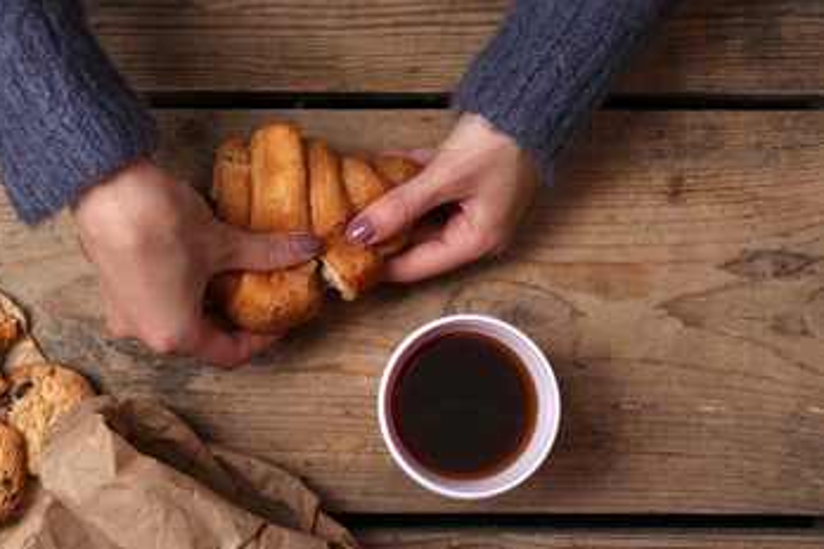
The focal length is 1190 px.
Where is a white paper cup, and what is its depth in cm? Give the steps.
Location: (541, 412)
Edges: (455, 315), (493, 495)
Size in pixels = √((493 - 455)² + (495 - 315)²) = 184 px
Actual size ≈ 8.0 cm
Depth = focal length × actual size / size in pixels = 1190 × 8.0 / 184 = 51.7 cm
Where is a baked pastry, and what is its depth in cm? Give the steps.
Location: (299, 207)
Edges: (268, 332), (323, 140)
Size in pixels = √((323 - 268)² + (332 - 140)²) = 200 px
Actual size ≈ 8.8 cm
Depth = focal length × actual size / size in pixels = 1190 × 8.8 / 200 = 52.4 cm
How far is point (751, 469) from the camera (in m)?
0.58
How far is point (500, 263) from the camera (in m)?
0.58
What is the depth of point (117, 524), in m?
0.51
